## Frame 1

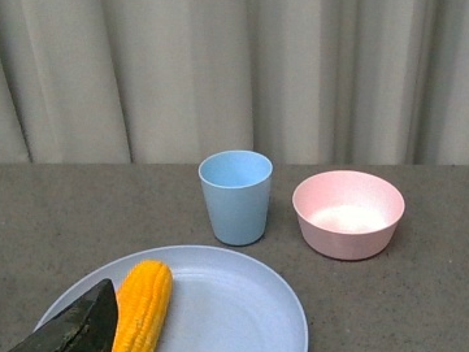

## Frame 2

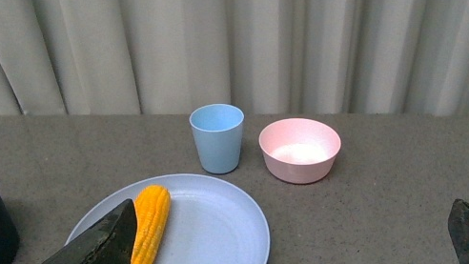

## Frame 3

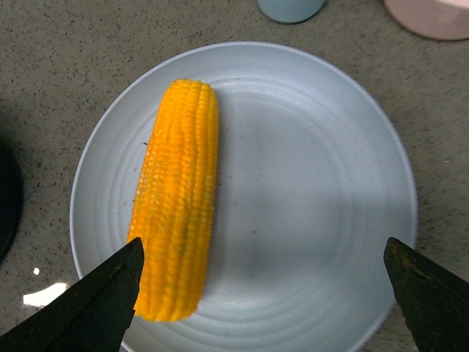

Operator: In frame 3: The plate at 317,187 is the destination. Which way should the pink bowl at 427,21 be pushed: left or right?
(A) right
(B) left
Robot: B
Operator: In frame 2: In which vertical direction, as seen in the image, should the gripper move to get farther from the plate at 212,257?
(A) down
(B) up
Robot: B
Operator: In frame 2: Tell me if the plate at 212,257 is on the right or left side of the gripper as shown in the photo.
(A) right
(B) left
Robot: B
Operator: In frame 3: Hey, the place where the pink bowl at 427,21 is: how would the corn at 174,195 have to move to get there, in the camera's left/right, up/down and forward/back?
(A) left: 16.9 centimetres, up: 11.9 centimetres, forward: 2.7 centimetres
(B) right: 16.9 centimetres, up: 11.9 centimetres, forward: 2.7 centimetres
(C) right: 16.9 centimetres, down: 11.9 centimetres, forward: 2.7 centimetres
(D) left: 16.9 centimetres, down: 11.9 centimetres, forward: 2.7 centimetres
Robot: B
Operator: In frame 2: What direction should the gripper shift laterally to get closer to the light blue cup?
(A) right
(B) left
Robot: B
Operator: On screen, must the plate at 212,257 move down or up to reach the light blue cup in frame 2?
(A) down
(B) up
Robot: B
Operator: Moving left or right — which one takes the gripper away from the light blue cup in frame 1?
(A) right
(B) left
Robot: A
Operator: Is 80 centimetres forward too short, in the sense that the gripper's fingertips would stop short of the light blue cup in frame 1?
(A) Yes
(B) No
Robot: B
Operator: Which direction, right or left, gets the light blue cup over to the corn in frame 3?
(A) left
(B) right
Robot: A
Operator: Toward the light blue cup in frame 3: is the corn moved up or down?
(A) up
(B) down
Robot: A
